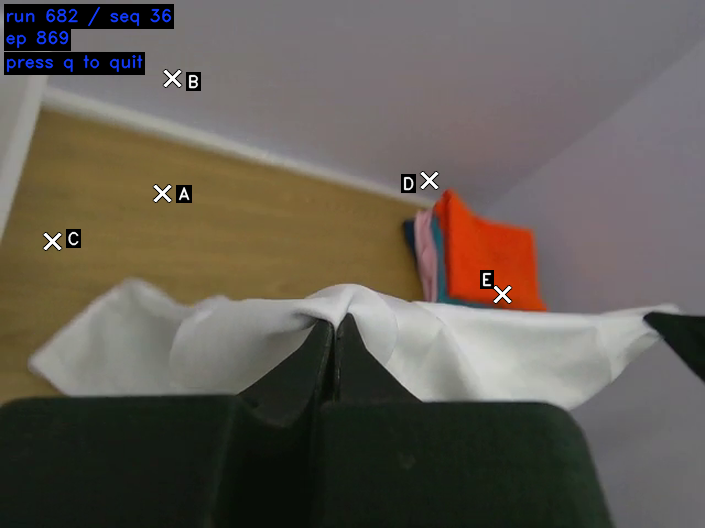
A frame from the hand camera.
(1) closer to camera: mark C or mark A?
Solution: Mark C
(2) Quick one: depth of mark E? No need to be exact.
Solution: Roughly 763 millimeters
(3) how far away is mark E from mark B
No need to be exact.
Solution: Roughly 617 millimeters
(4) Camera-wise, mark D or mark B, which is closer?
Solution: Mark B
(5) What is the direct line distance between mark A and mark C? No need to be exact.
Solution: Roughly 156 millimeters
